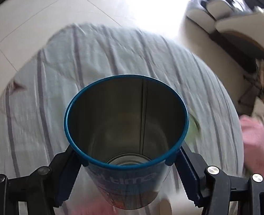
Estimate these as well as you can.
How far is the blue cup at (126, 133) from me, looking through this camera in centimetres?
13.4 cm.

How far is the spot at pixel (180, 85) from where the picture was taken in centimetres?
30.7 cm.

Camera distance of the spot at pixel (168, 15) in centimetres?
133.1 cm.

